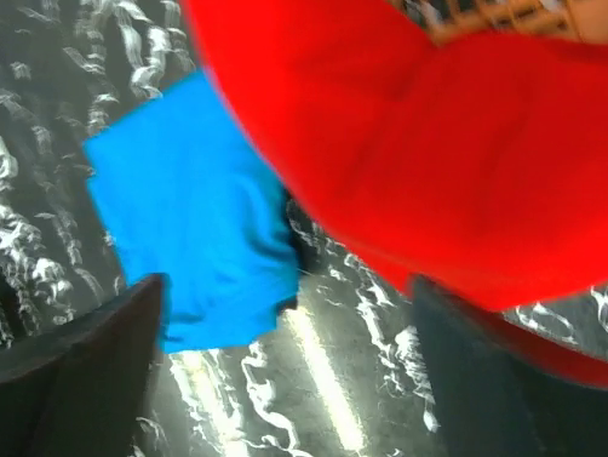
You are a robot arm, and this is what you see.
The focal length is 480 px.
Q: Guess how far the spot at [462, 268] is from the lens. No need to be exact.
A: approx. 18 centimetres
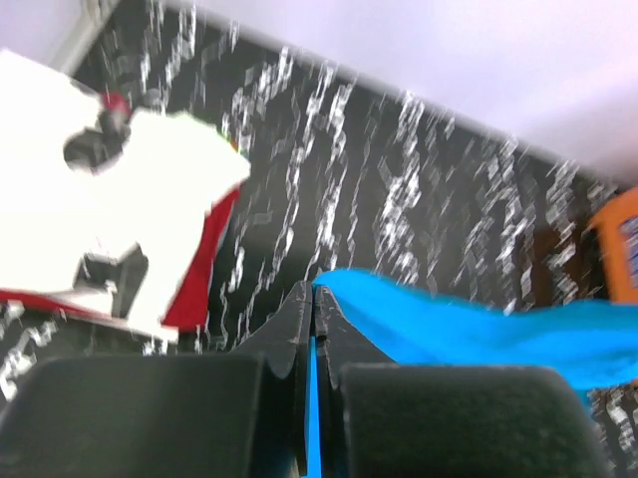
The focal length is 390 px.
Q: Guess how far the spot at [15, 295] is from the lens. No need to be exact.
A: approx. 35 centimetres
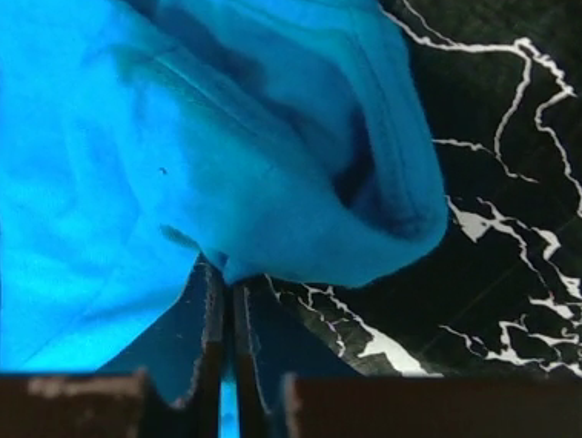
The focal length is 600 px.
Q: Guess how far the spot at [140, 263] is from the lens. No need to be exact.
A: approx. 16 centimetres
